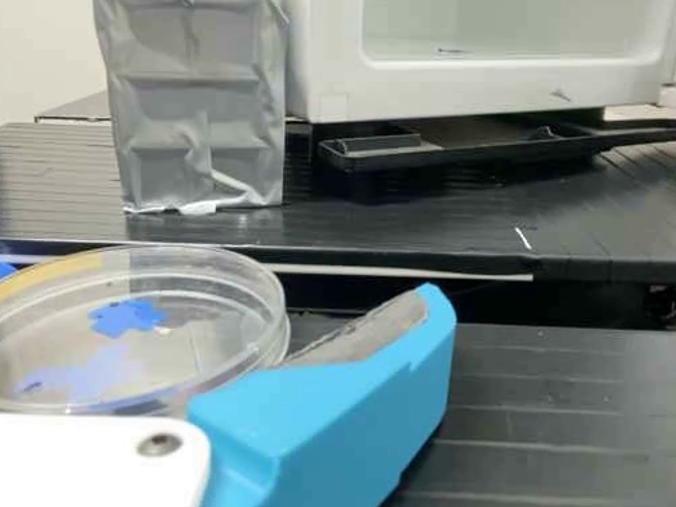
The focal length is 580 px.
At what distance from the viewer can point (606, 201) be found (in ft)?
1.12

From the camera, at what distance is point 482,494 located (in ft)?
0.45

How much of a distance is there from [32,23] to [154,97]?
0.69m

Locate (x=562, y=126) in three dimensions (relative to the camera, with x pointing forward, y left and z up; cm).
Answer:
(44.8, -17.4, 9.9)

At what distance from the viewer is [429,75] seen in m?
0.37

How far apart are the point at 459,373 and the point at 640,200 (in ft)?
0.76

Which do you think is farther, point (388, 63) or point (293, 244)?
point (388, 63)

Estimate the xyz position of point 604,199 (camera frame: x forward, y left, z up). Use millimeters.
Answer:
(348, -159, 33)

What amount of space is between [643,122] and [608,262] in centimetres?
26.7

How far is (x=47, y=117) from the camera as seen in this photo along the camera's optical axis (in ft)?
1.84

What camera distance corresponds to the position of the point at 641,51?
0.46 meters

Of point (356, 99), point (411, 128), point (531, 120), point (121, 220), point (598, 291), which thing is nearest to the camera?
point (598, 291)

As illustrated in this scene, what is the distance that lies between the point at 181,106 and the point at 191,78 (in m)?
0.01

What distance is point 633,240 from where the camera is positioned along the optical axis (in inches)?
11.31

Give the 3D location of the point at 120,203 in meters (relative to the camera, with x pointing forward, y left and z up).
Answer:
(0.335, 0.124, 0.029)

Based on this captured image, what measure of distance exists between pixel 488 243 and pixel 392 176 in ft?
0.39

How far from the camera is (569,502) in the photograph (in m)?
0.13

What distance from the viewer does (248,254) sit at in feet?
0.93

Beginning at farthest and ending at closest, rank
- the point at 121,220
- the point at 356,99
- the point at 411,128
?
1. the point at 411,128
2. the point at 356,99
3. the point at 121,220

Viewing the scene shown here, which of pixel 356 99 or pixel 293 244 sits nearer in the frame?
pixel 293 244

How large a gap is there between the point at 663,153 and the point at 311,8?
304 millimetres

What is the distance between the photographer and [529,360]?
0.601ft

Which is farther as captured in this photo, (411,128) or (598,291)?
(411,128)
